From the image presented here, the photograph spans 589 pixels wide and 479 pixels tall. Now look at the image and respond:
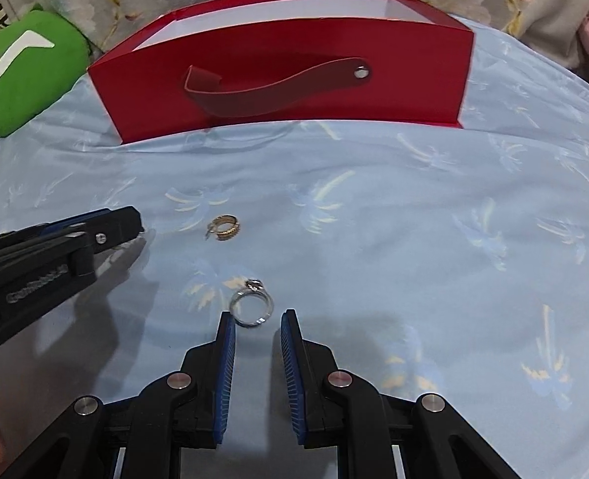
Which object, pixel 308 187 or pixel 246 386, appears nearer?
pixel 246 386

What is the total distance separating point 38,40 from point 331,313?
2.458 feet

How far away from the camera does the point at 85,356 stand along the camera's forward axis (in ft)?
0.41

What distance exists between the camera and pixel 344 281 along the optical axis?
148 mm

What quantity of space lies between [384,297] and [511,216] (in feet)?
0.37

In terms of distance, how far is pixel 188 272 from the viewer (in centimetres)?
15.7

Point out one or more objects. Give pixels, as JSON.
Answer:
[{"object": "gold hoop earring", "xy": [223, 227]}, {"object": "silver ring", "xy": [250, 307]}]

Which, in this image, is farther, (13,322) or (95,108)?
(95,108)

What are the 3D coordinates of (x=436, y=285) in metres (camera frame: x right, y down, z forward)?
(0.072, 0.022, 0.142)

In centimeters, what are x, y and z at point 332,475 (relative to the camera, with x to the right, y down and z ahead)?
(1.8, 9.0, 9.2)

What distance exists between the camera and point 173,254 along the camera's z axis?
0.17 metres

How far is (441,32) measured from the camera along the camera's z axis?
6.68 inches

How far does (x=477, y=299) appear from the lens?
13.5 centimetres

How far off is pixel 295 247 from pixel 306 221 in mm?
19

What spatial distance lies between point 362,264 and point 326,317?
0.112 ft

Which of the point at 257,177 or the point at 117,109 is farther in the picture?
the point at 117,109

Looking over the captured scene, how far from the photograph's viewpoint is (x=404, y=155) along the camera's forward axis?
206mm

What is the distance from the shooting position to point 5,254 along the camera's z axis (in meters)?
0.06
